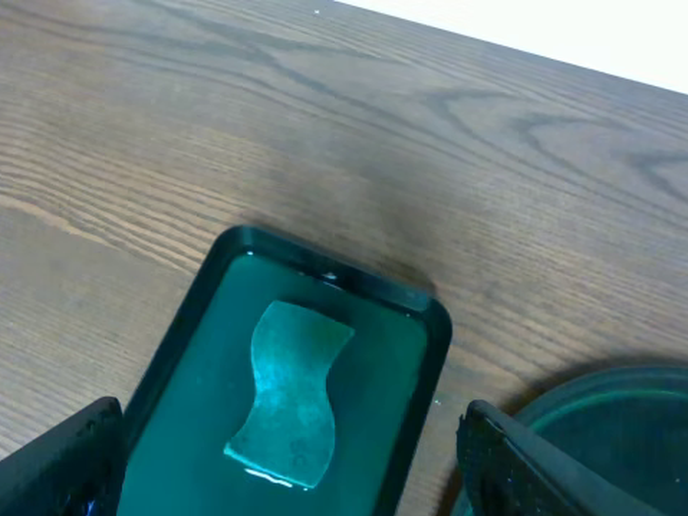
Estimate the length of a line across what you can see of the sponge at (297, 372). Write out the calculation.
True size ≈ 11.9 cm
Edge pixels: (271, 481), (313, 310)
Apparent size = √((313 - 271)² + (481 - 310)²) = 176 px
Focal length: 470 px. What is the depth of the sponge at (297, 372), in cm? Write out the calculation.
Depth = focal length × true size / apparent size = 470 × 11.9 / 176 = 31.8 cm
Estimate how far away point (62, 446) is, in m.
0.074
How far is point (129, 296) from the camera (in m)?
0.384
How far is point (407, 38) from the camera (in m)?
0.493
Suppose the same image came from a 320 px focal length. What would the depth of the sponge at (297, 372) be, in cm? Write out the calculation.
Depth = focal length × true size / apparent size = 320 × 11.9 / 176 = 21.6 cm
